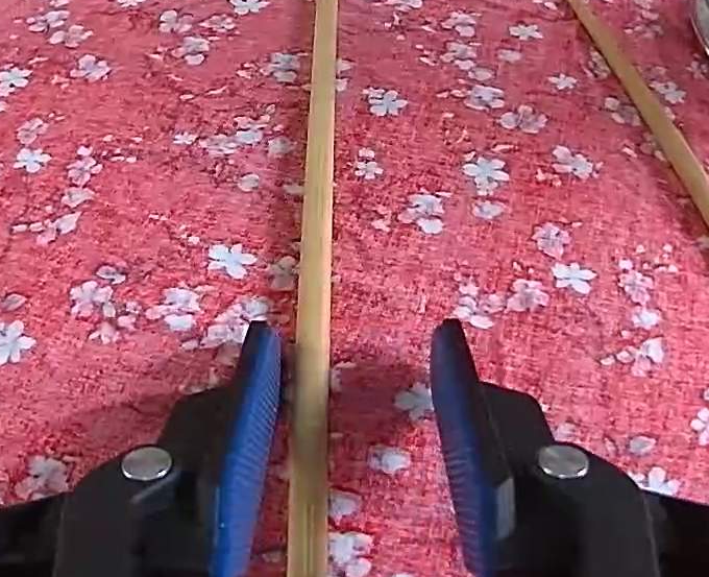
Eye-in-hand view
closest to lens, the surface at (x=494, y=393) or the surface at (x=539, y=266): the surface at (x=494, y=393)
direct distance the surface at (x=231, y=523)–the surface at (x=376, y=286): 7.6 cm
the surface at (x=231, y=523) or the surface at (x=316, y=263) in front: the surface at (x=231, y=523)
shallower of the surface at (x=376, y=286) and the surface at (x=494, y=69): the surface at (x=376, y=286)
camera depth of the surface at (x=541, y=170): 16.3 cm
